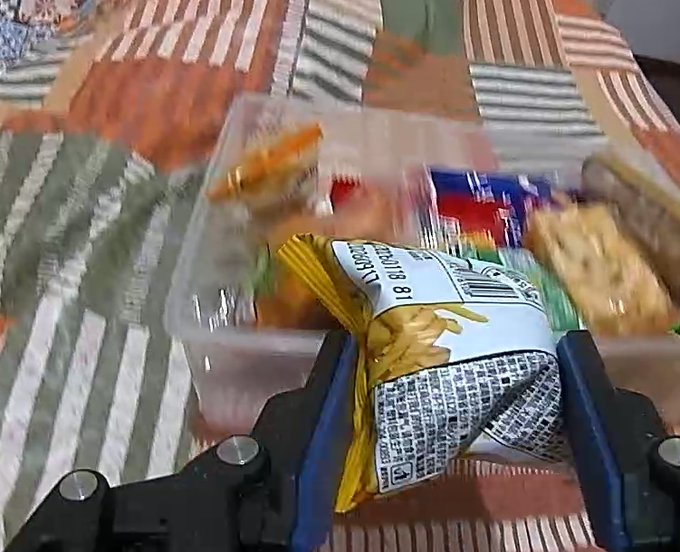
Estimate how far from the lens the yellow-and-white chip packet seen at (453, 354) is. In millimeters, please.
approx. 101 millimeters
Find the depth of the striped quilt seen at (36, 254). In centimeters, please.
approx. 26.8 centimeters
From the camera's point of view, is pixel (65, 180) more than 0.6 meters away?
nope
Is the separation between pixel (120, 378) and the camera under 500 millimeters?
yep
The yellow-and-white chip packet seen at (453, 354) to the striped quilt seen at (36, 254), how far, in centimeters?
approx. 25.0 centimeters
